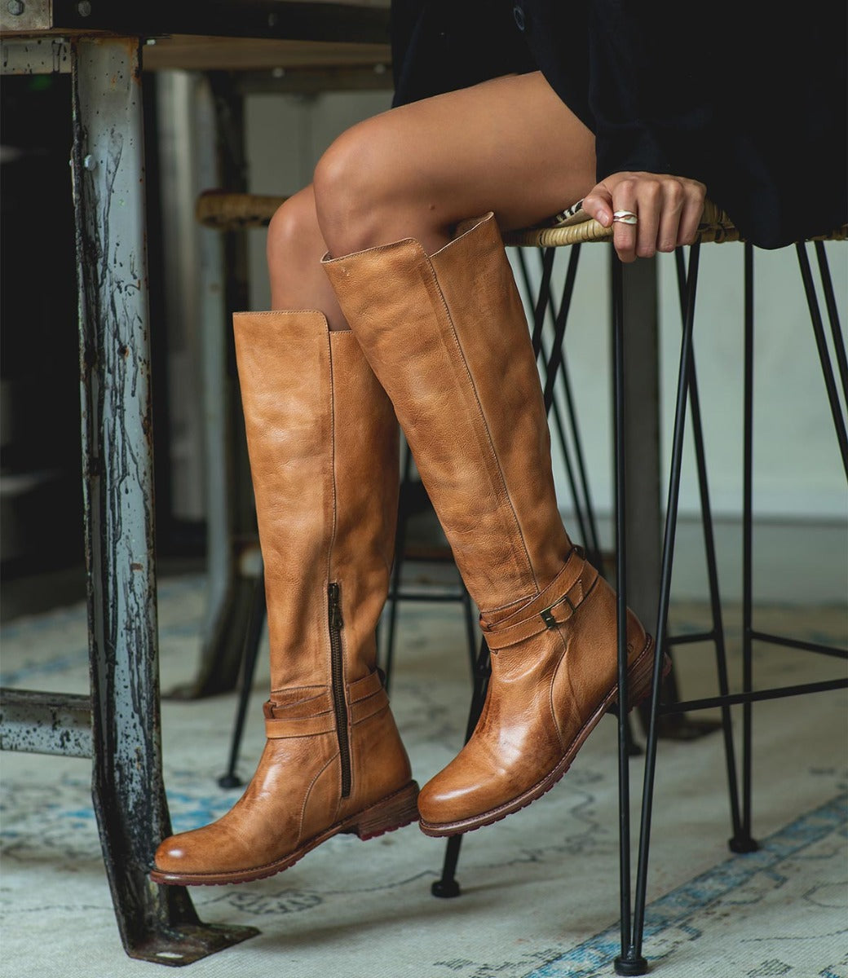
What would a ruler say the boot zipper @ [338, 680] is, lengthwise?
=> 0.18 m
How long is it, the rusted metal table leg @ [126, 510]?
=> 0.78 m
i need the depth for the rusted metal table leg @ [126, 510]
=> 1.79 m
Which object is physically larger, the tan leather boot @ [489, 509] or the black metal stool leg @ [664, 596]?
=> The black metal stool leg
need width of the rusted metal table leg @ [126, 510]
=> 0.05 m
